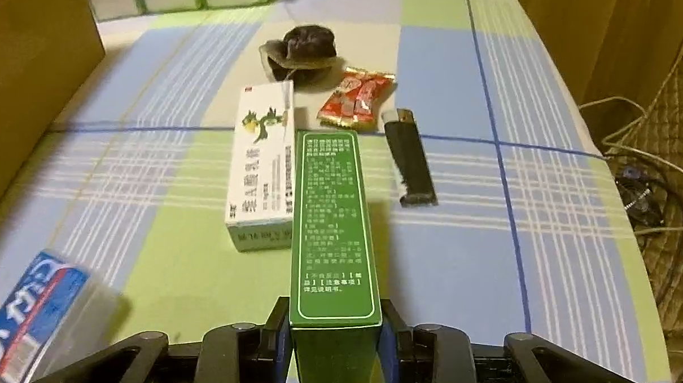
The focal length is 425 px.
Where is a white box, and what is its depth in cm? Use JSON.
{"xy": [262, 178], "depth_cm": 24.3}
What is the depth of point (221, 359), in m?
0.08
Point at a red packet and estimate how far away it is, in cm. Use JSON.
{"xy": [358, 100], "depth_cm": 30.6}
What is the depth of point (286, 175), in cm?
24.4
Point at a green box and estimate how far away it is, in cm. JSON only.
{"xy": [333, 246], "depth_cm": 13.6}
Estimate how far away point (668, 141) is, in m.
0.60
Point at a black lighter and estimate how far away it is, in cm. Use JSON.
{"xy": [411, 162], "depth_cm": 27.2}
